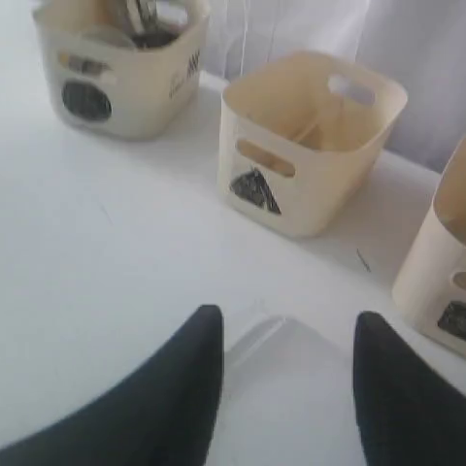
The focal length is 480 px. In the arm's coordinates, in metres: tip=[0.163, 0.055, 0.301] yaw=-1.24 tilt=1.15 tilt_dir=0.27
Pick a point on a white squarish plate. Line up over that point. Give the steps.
White squarish plate: at (274, 388)
Spot straight below the gripper: below the image
Gap right in the image ~ 0.039 m
Gap up in the image ~ 0.142 m
Image right, in the arm's axes = (cos(yaw), sin(yaw)) = (cos(-1.24), sin(-1.24)) = (0.325, -0.946)
Image up, in the arm's axes = (-sin(yaw), cos(yaw)) = (0.946, 0.325)
Move = gap right * image right + gap up * image up = 0.039 * (0.325, -0.946) + 0.142 * (0.946, 0.325) = (0.147, 0.009) m
New position = tip + move = (0.163, 0.055) + (0.147, 0.009) = (0.310, 0.064) m
Length of the move = sqrt(0.147**2 + 0.009**2) = 0.147 m
Already lined up (within 0.02 m)? 0.147 >= 0.02, so no
